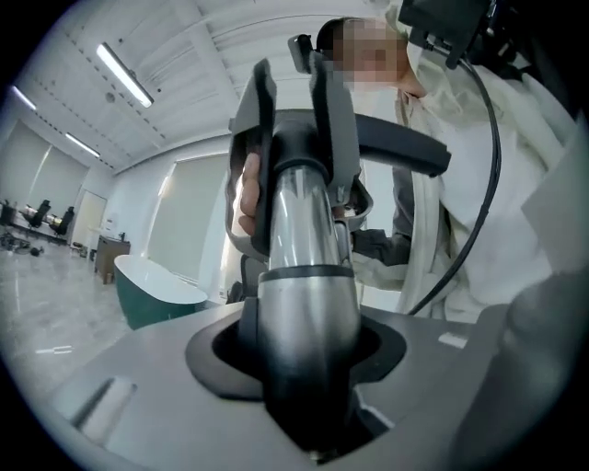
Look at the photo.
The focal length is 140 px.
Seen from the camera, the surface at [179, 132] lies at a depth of 1.82 meters.
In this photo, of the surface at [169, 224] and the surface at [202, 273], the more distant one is the surface at [169, 224].
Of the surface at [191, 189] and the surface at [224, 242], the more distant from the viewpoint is the surface at [191, 189].
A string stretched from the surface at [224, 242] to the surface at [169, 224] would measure 1.24 meters.
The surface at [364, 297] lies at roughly 1.36 meters from the camera.
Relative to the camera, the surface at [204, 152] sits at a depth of 2.00 meters.
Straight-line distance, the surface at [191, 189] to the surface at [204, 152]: 0.70 meters.
